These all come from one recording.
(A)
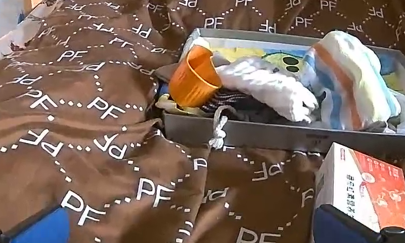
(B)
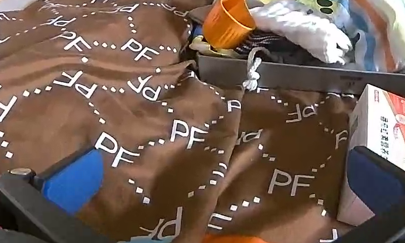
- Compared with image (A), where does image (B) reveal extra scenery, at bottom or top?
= bottom
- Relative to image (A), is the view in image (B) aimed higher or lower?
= lower
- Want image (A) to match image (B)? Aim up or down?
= down
